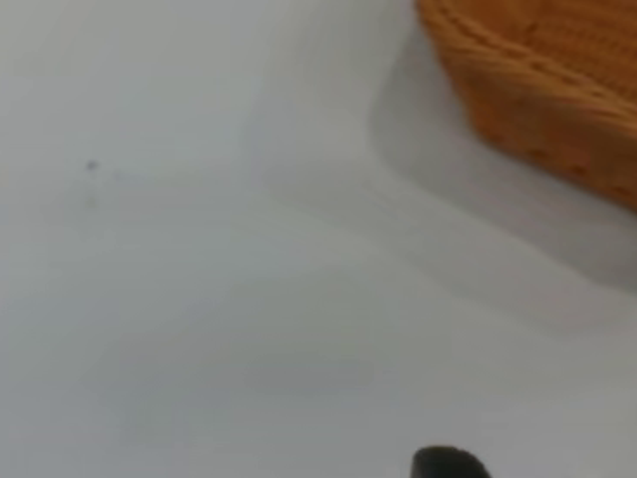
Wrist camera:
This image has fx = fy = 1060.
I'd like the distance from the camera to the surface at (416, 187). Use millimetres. Approximately 498 millimetres.
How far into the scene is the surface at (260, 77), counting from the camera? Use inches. About 20.8 inches from the camera.
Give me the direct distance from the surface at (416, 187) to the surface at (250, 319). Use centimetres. That's roughly 10.2 centimetres.
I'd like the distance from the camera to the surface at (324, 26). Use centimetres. The depth is 54.5 centimetres.
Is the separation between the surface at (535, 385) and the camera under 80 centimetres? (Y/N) Y.
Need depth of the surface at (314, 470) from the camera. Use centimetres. About 42.7 centimetres.
